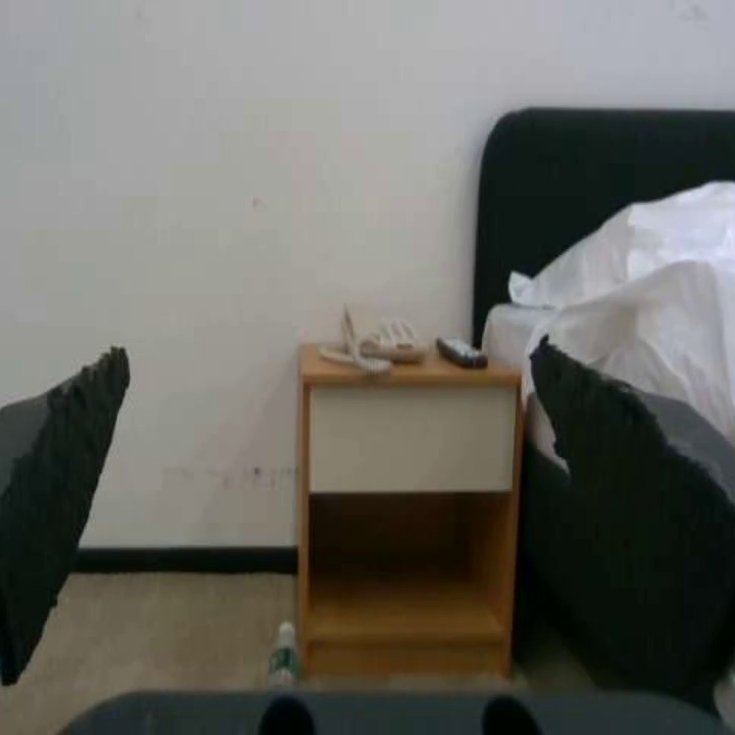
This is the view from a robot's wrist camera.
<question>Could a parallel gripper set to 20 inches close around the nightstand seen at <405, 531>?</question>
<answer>yes</answer>
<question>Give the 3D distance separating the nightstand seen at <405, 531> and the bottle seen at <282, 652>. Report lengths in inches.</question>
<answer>16.4</answer>
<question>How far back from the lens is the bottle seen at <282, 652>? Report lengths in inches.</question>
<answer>36.6</answer>
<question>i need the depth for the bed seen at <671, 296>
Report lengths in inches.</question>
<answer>24.2</answer>
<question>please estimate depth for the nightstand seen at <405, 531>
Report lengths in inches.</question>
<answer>47.5</answer>
